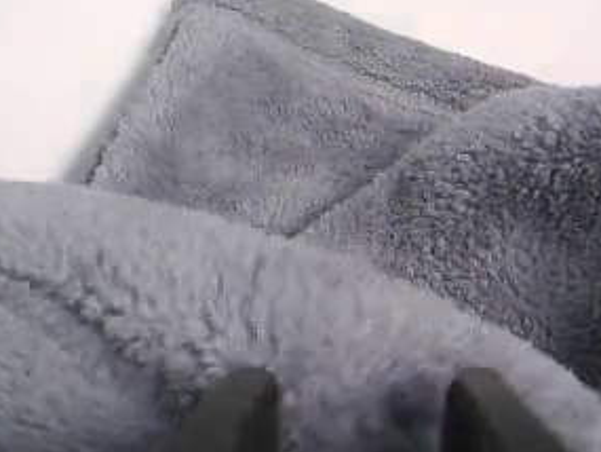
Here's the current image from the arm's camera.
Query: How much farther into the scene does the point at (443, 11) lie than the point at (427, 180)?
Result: 3 inches
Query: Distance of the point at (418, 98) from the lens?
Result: 12 inches
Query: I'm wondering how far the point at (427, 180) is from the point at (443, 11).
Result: 4 inches
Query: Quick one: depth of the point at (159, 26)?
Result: 13 inches
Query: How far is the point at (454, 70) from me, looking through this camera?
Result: 12 inches
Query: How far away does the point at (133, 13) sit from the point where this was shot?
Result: 13 inches
